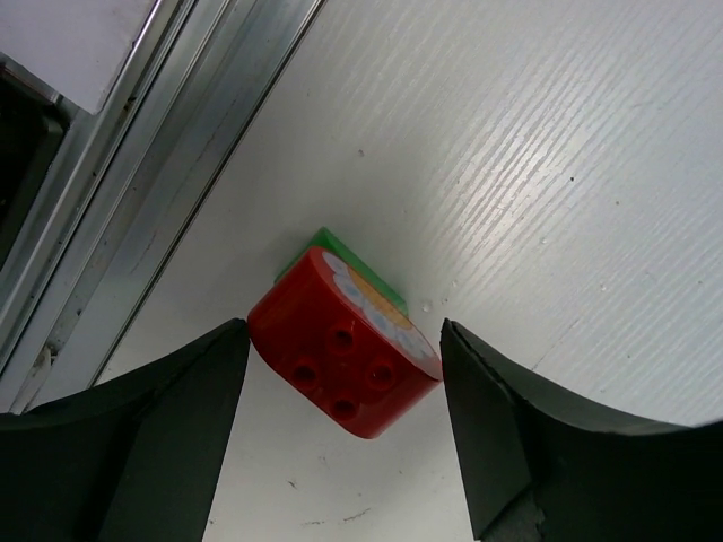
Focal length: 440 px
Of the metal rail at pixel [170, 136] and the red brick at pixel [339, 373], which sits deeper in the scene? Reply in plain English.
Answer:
Of the metal rail at pixel [170, 136] and the red brick at pixel [339, 373], the one with the larger depth is the metal rail.
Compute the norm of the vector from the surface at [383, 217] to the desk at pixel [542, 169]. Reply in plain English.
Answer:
The desk at pixel [542, 169] lies at a distance from the surface at [383, 217] of about 64 millimetres.
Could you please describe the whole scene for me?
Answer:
Two dark gripper fingers reach in from the bottom of the view, on either side of a glossy red toy block with a flower-like design on one face. A green piece is partly visible behind the block. They are over a pale surface with fine wood-grain-like lines, and a metal rail runs across the upper left.
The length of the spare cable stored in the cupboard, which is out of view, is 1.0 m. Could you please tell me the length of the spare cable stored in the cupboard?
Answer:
The spare cable is 1.0 m long.
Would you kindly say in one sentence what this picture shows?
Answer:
A close view looks down on a red toy block between two dark gripper fingers, with a green piece behind it and a metal rail off to one side.
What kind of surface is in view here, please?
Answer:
A pale, wood-grained tabletop
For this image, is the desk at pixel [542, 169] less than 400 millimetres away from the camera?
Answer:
yes
